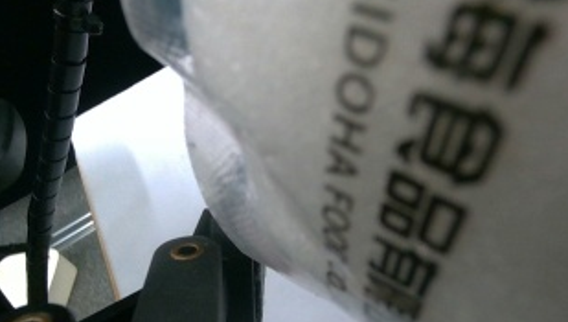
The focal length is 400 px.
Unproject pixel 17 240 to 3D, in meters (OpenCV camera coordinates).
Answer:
(-0.818, 0.243, 1.228)

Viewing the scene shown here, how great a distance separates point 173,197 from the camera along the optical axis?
0.27 metres

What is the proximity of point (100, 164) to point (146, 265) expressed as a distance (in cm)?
11.2

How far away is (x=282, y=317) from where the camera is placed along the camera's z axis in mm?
202

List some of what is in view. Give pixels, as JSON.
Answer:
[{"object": "printed bag", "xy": [434, 131]}]

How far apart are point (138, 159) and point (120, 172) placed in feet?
0.05

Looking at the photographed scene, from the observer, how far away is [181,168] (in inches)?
11.38

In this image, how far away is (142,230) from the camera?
0.864 feet

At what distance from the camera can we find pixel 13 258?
3.514 ft

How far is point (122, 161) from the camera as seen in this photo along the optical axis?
0.31 metres

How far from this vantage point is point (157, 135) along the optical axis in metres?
0.32

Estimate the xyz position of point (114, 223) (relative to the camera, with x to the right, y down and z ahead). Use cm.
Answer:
(-11.6, 4.3, 27.4)

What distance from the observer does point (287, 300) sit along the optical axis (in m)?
0.21

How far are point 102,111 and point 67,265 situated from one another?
2.981ft
